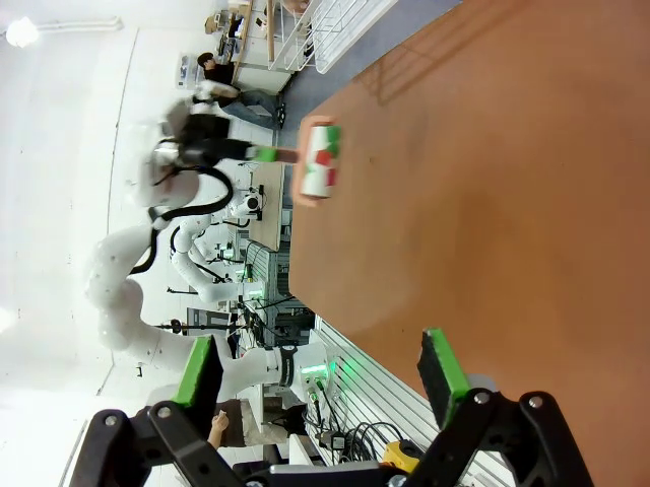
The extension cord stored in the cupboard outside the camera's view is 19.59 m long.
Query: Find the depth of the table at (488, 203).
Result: It's 429 mm away.
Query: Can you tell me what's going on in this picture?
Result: In a sideways view of a workshop or lab, a white robot arm holds a pinkish object with a white, red and green part by a brown tabletop, with more robot arms and a person in the background.
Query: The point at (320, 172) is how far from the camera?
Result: The point at (320, 172) sits about 535 mm away.
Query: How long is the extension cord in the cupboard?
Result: 19.59 m
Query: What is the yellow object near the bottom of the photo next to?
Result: Black cables
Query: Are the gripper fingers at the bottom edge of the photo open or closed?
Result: Open
